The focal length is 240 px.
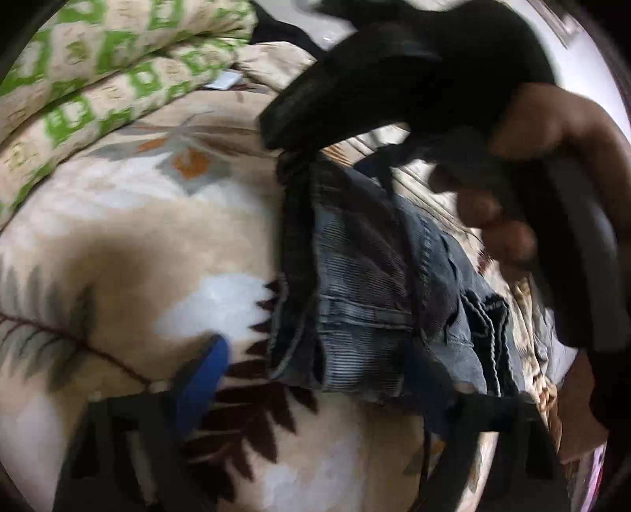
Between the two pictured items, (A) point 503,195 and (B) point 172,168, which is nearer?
(A) point 503,195

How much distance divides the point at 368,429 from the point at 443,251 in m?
0.162

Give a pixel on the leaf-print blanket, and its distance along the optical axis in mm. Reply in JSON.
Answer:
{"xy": [130, 221], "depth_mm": 109}

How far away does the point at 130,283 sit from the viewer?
9.5 centimetres

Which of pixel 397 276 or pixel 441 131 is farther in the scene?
pixel 397 276

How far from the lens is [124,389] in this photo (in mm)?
73

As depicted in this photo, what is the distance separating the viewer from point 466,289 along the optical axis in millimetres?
266

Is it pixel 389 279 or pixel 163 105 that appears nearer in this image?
pixel 389 279

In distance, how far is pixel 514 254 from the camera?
6.7 centimetres

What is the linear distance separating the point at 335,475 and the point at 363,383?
66 mm

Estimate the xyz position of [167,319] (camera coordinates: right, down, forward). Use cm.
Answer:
(-6.9, 2.4, 10.0)

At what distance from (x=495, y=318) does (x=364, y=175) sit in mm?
229

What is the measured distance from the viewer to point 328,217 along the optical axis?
13.2 cm

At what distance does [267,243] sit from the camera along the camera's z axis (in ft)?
0.513

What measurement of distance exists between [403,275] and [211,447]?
0.476ft

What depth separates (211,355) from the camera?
0.087m

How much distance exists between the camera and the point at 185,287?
11.3cm

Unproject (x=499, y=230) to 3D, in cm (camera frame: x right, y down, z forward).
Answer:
(7.1, -1.5, 7.1)
